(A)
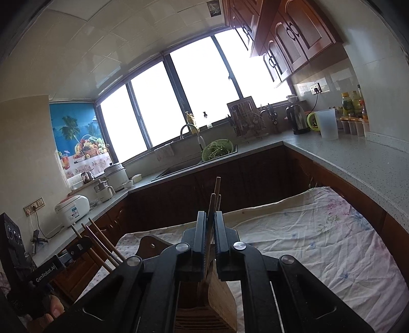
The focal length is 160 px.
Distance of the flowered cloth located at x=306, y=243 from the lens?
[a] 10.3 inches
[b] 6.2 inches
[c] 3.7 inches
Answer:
a
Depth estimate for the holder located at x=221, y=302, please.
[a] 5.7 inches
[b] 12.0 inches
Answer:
a
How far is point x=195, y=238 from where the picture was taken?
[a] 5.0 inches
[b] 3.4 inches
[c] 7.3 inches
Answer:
b
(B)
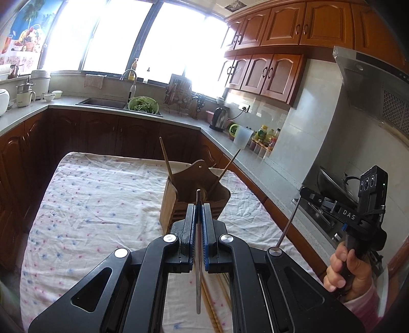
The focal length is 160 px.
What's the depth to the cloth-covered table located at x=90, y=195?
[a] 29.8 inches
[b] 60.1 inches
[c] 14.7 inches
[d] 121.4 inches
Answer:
c
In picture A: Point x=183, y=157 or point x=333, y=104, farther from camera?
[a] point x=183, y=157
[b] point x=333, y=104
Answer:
a
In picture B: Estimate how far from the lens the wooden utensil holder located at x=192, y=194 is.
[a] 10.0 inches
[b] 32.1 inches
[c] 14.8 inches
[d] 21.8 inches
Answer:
c
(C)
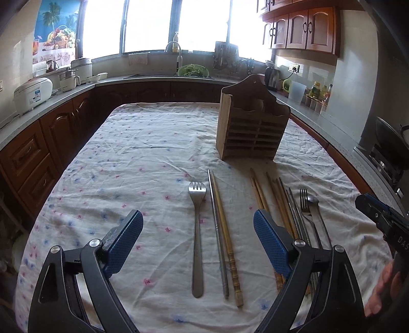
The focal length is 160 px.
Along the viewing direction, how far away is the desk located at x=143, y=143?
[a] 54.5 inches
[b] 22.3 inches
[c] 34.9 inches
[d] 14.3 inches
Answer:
d
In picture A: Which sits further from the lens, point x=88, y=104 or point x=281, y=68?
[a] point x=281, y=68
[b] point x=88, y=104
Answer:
b
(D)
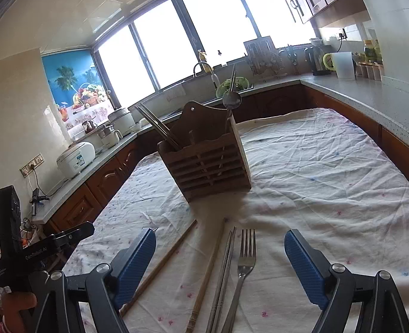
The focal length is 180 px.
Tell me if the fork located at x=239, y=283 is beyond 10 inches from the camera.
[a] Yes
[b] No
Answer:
b
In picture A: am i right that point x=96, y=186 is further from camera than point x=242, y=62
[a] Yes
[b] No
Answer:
b
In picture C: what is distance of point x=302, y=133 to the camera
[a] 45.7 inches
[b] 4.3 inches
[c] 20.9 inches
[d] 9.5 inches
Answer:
c
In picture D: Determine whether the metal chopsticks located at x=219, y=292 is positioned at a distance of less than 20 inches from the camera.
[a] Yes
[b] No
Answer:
a
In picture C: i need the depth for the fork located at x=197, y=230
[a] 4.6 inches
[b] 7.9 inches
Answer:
b
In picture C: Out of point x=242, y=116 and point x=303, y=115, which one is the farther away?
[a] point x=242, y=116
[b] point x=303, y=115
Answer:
b
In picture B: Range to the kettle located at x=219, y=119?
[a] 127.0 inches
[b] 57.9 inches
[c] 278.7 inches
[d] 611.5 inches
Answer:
b
